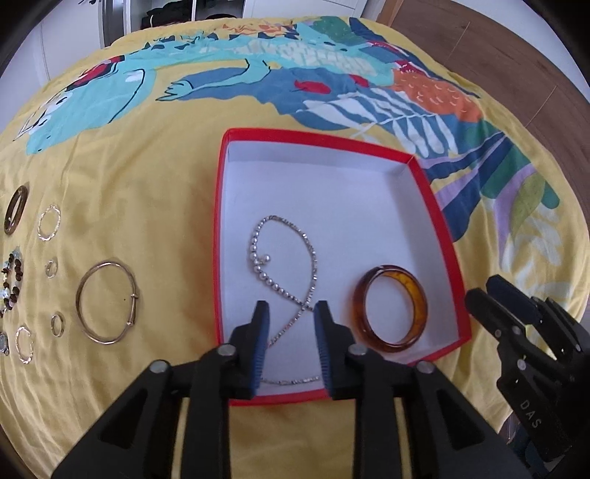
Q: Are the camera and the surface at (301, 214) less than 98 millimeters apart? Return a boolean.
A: False
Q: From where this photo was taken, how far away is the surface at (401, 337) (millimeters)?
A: 168 millimeters.
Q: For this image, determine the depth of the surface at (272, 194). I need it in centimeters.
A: 19.8 centimeters.
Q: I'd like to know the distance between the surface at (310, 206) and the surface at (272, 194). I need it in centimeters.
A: 3.6 centimeters.
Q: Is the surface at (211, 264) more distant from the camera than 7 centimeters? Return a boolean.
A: True
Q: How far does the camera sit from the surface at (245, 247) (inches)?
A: 6.9 inches.
